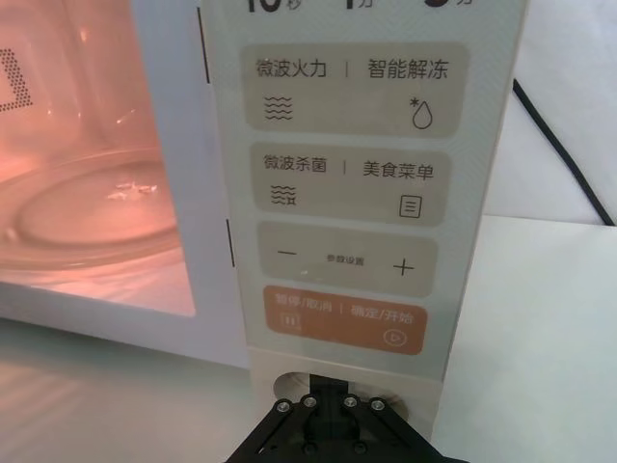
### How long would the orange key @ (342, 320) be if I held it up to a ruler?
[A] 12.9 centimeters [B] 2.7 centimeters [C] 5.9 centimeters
[C] 5.9 centimeters

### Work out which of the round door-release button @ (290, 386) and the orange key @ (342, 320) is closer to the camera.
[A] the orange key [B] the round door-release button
[A] the orange key

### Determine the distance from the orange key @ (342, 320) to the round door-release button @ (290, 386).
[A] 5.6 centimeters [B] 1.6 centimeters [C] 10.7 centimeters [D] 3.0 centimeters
[A] 5.6 centimeters

